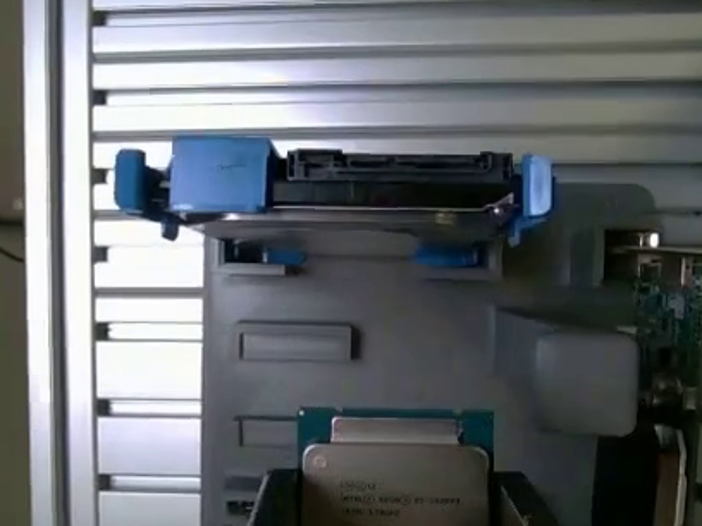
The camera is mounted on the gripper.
(1) Which is closest to the camera between the cpu at pixel <394, 521> and point <560, 277>?
Solution: the cpu at pixel <394, 521>
(2) checking depth order, point <286, 351> or the hard drive at pixel <343, 188> nearer the camera?
Solution: the hard drive at pixel <343, 188>
(3) Taking depth into account, what's the distance between point <203, 451> and point <286, 351> (centimetres)?
Solution: roughly 6.8 cm
(4) What is the distance between the camera and point <506, 373> (centimetres)?
Solution: roughly 29.9 cm
